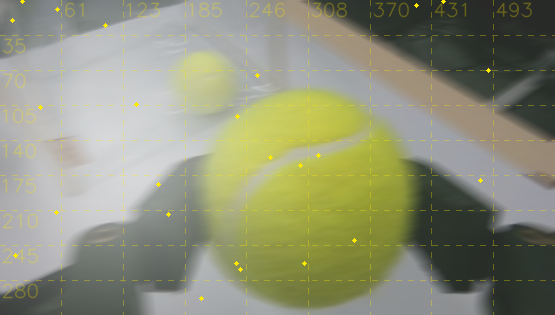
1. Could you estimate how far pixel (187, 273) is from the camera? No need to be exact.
8 centimeters.
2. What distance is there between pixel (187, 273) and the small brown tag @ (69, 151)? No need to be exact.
23 centimeters.
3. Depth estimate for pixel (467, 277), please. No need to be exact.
7 centimeters.
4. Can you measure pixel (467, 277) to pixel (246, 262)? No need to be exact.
6 centimeters.
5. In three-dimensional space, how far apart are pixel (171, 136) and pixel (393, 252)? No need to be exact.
28 centimeters.
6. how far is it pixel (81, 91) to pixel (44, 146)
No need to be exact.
15 centimeters.
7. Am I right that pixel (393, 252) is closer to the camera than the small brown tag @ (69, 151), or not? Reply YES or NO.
YES.
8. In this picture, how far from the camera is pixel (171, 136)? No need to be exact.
31 centimeters.
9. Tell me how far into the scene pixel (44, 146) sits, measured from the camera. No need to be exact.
23 centimeters.
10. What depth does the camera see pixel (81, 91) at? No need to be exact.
35 centimeters.
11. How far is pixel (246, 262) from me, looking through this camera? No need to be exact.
7 centimeters.
